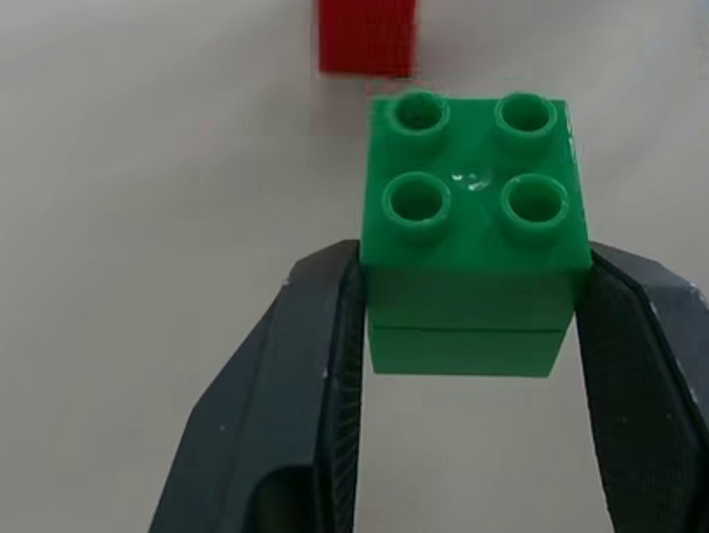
Prompt: Depth to the surface at x=430, y=197, please. A rough figure will do. Spell it out.
Response: Nine centimetres

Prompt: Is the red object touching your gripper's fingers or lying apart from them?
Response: Lying apart from them

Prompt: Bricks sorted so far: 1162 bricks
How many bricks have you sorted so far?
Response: 1162 bricks

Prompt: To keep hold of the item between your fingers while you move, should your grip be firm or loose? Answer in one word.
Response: Firm

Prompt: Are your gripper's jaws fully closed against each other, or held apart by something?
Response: They are held apart, closed on a green toy brick.

